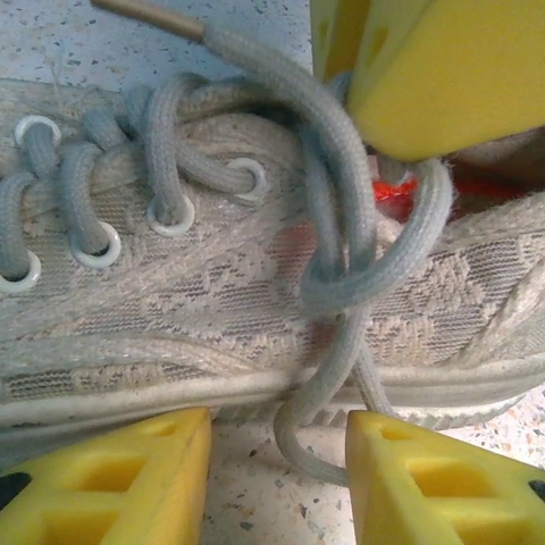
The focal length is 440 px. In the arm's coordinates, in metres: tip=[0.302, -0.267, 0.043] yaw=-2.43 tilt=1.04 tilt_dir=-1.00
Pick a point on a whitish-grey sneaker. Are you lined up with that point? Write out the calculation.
Whitish-grey sneaker: pixel (193, 295)
Where the gripper would land if it went straight down: (276, 434)
Gap right in the picture ~ -0.021 m
Gap up in the picture ~ 0.020 m
Picture right, in the arm's axes = (cos(yaw), sin(yaw)) = (cos(-2.43), sin(-2.43)) = (-0.757, -0.653)
Picture up, in the arm's axes = (-sin(yaw), cos(yaw)) = (0.653, -0.757)
Move = gap right * picture right + gap up * picture up = -0.021 * (-0.757, -0.653) + 0.020 * (0.653, -0.757) = (0.029, -0.001) m
New position = tip + move = (0.302, -0.267) + (0.029, -0.001) = (0.331, -0.268) m
Length of the move = sqrt(0.029**2 + (-0.001)**2) = 0.029 m
Lined up (within 0.02 m)? 0.029 >= 0.02, so no
